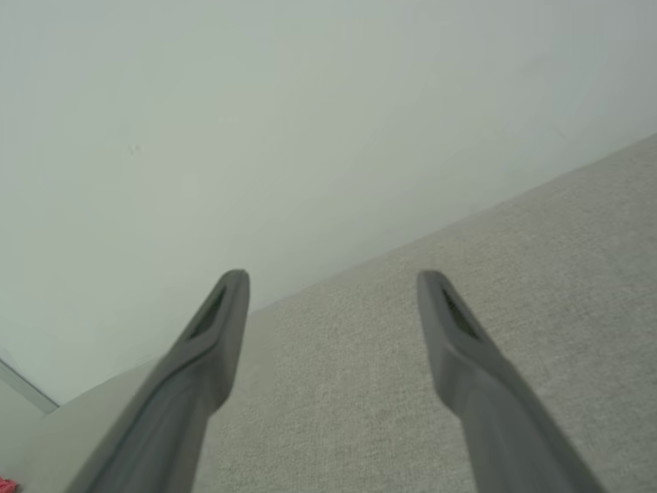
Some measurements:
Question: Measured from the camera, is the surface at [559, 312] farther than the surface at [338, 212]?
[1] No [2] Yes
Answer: 1

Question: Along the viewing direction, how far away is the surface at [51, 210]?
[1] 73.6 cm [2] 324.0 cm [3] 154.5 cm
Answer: 1

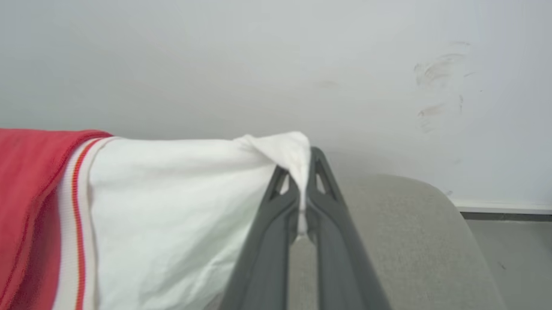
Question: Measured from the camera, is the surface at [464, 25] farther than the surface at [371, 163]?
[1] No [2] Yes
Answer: 1

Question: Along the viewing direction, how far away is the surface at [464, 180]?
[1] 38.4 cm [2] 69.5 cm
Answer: 2

